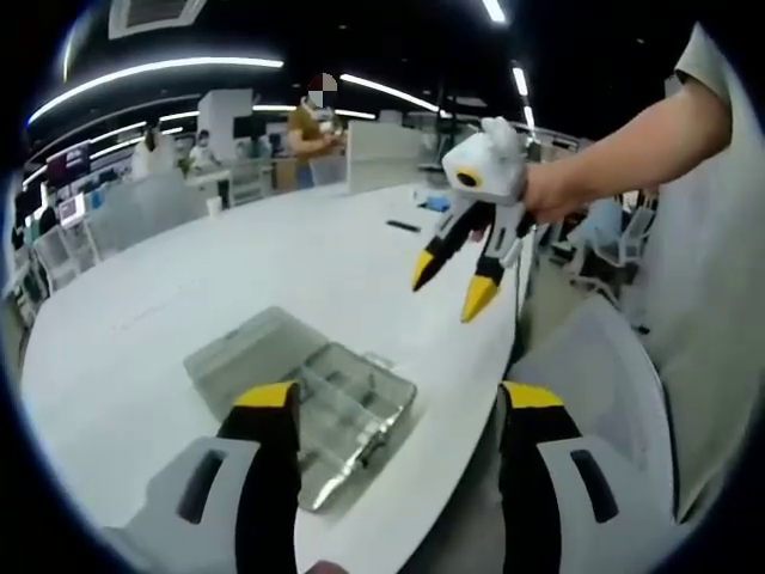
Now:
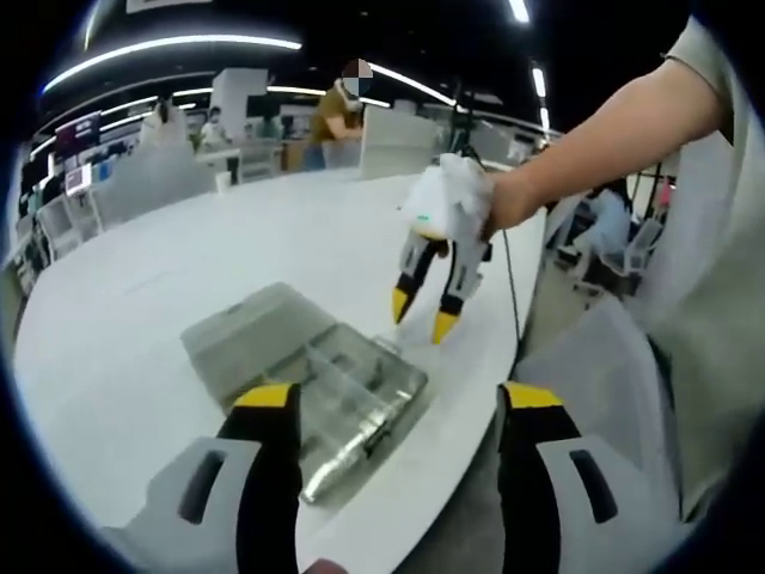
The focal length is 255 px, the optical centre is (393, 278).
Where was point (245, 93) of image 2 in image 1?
[231, 115]
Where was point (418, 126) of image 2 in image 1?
[404, 135]
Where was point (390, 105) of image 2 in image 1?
[375, 117]
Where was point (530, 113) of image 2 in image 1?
[514, 112]
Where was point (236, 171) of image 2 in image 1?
[226, 194]
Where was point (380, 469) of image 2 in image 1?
[378, 478]
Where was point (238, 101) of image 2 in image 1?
[225, 122]
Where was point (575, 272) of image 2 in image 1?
[571, 267]
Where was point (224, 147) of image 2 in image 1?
[214, 170]
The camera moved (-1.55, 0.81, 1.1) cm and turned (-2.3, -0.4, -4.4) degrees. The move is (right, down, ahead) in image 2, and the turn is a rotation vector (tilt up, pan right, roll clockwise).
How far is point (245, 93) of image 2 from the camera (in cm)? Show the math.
Match in image 1: (231, 115)
Lens distortion: too large to triangulate
Estimated depth ≈ 272.4 cm
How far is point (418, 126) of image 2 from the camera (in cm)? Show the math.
Match in image 1: (404, 135)
Lens distortion: too large to triangulate
Estimated depth ≈ 137.1 cm
